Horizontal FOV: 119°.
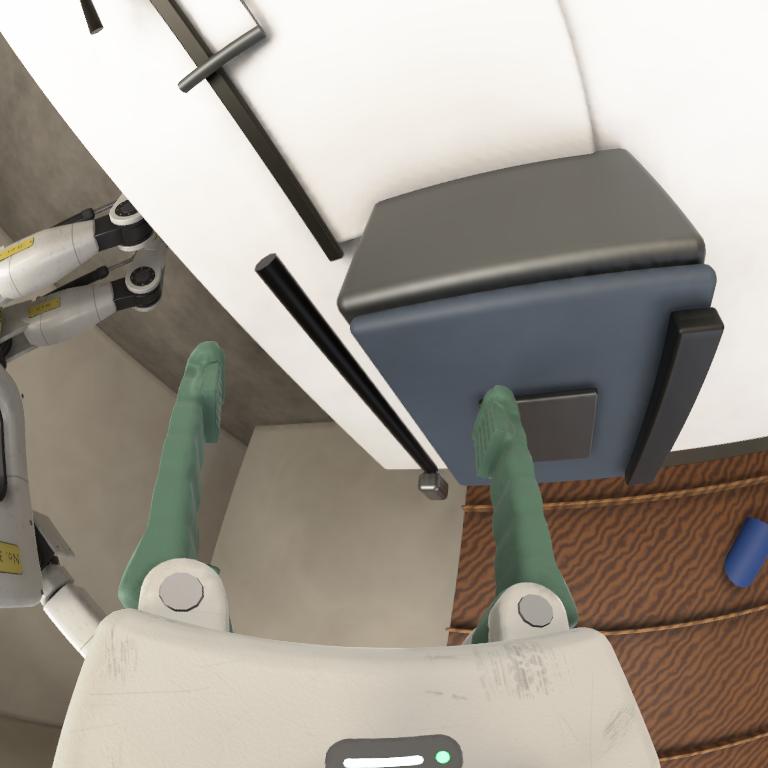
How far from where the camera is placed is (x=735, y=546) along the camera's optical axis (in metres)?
0.579

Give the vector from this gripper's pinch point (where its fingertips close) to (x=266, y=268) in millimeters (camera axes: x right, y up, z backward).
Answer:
(-61, 78, -44)

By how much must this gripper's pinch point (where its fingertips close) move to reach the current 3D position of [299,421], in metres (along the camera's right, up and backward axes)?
(-0.550, -0.246, -2.235)

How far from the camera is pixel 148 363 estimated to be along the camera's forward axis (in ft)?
7.071

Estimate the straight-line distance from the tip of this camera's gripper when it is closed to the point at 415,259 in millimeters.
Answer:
87

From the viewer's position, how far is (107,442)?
6.195ft

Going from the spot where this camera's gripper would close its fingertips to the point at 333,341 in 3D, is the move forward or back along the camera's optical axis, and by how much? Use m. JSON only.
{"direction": "forward", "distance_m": 0.102}

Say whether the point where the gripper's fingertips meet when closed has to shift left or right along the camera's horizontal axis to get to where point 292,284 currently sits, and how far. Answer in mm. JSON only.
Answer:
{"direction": "left", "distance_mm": 48}

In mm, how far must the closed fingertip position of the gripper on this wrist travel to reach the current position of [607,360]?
146

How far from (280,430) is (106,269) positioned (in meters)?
1.840

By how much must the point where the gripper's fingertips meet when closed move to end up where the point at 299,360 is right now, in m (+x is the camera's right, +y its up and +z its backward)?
(-0.107, 0.038, -0.342)

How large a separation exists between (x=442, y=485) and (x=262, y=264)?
0.347m

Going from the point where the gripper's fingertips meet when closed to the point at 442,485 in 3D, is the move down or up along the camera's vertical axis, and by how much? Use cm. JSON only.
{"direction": "down", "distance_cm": 12.5}

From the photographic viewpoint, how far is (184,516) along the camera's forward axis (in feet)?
0.256

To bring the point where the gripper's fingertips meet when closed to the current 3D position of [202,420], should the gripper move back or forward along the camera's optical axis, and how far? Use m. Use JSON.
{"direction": "back", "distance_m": 0.048}

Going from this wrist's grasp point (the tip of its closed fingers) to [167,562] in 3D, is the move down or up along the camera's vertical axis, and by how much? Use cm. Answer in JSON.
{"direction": "down", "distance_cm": 3.3}

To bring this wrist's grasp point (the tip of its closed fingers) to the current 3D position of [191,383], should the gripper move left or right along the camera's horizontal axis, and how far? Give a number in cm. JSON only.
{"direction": "left", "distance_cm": 6.1}

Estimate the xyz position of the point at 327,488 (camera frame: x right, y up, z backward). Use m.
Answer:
(-0.322, -0.595, -2.029)

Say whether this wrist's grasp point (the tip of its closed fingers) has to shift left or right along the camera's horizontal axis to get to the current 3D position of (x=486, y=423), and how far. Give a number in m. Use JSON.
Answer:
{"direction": "right", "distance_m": 0.060}
